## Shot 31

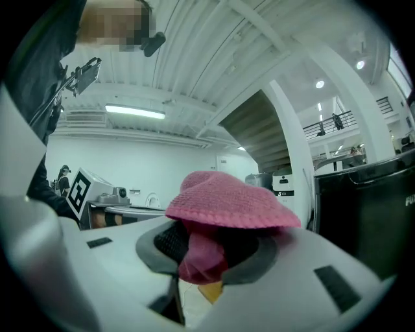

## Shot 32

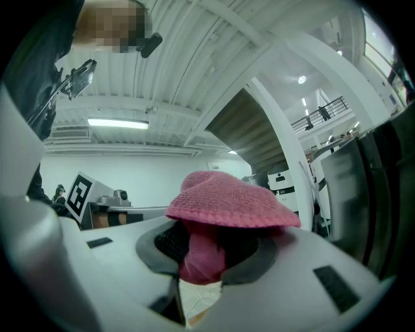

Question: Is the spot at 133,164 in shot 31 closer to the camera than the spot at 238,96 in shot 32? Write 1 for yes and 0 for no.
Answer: 0

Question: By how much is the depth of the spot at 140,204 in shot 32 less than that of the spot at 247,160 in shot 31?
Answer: 264 centimetres

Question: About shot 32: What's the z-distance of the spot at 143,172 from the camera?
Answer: 252 centimetres

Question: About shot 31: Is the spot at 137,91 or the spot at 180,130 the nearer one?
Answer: The spot at 137,91

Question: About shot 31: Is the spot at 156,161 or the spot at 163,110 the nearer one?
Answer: The spot at 163,110

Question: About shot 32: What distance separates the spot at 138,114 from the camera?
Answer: 166 centimetres

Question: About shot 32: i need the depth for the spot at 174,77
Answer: 120 centimetres

